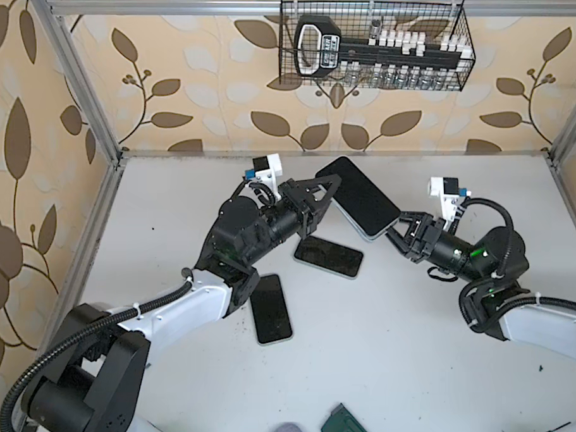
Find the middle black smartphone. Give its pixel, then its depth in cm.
(307, 245), 104.6 cm
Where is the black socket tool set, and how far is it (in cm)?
(384, 58), 85.0 cm
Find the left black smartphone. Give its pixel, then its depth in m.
(269, 304), 0.951 m
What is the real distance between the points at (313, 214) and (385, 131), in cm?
57.1
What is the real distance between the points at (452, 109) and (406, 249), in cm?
57.1
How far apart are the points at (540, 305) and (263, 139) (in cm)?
80.5
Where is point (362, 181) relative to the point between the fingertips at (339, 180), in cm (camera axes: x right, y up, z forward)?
3.7, -0.1, -0.4
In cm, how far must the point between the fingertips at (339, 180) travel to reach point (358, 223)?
8.6
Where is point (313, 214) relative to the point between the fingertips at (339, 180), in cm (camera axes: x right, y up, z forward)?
-4.3, -5.5, -5.2
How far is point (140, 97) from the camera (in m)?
1.129
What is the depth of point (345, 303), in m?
0.956
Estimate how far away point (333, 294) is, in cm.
97.0
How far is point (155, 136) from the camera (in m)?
1.219
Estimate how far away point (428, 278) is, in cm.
75.8
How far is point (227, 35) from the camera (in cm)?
100.2
